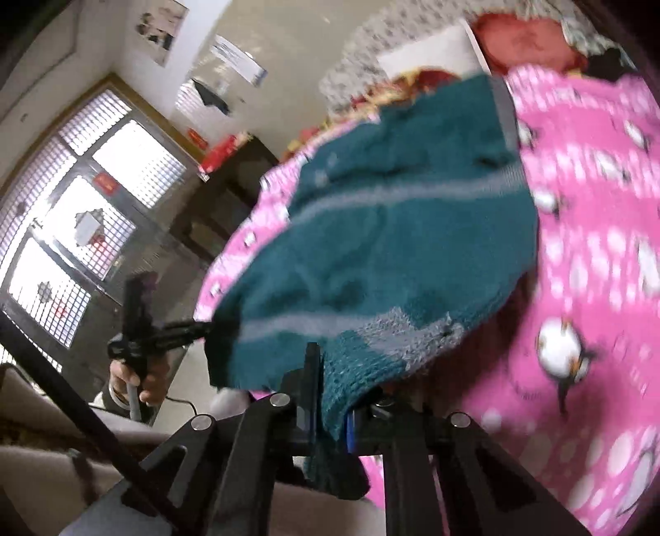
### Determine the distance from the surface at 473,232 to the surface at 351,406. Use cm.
I'd say 18.3 centimetres.

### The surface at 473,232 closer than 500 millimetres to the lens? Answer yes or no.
Yes.

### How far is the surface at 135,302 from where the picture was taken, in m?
I'd say 0.239 metres.

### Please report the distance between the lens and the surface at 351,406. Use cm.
Looks like 8.0 centimetres.

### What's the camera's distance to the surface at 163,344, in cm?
Approximately 24.3 centimetres.

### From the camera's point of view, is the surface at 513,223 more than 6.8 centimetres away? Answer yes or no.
Yes.

